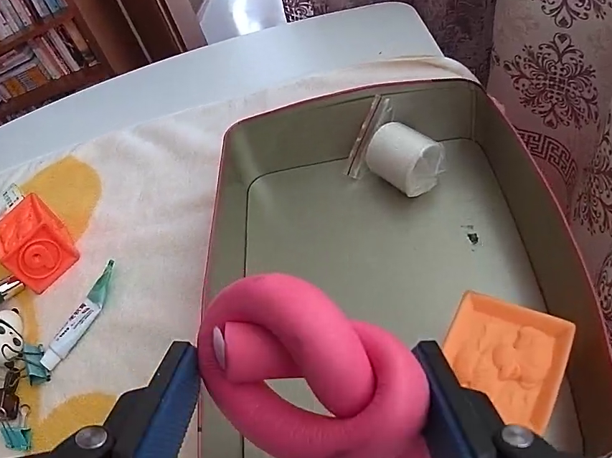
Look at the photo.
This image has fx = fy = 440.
[request] To set a cup down right next to the orange cube at pixel <34, 244>, which side of the image should it go on, left or right?
[reply] left
[request] Is the white roll most distant from the left or right edge of the photo?
[reply] left
[request] Would the white roll have to move leftward in the image to sit directly above or below the orange cube at pixel <34, 244>?
[reply] yes
